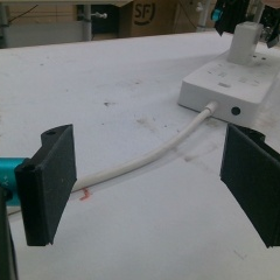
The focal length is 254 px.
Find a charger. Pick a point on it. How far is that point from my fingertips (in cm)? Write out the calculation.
Where the fingertips would meet: at (149, 156), depth ~ 11.4 cm
Charger: at (244, 42), depth ~ 34.3 cm
Forward = object depth - fingertip depth = 34.3 - 11.4 = 22.9 cm
Right of the fingertips ~ 15.0 cm
Down from the fingertips ~ -14.0 cm
Straight-line distance = sqrt(forward**2 + right**2 + down**2) = sqrt(22.9**2 + 15.0**2 + (-14.0)**2) = 30.7 cm
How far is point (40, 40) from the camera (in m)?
1.81
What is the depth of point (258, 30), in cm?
33.5
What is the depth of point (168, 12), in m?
2.65
